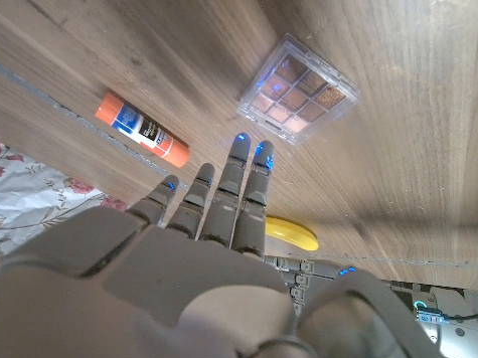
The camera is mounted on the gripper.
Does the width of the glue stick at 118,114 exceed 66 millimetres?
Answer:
No.
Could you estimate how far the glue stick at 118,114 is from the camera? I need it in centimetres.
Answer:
Maybe 23.3 centimetres.
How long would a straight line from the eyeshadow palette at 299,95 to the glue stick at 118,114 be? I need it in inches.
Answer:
About 7.1 inches, straight-line.
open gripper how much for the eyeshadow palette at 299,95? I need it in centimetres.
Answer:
Close to 7.1 centimetres.
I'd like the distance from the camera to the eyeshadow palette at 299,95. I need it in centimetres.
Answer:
The depth is 18.0 centimetres.
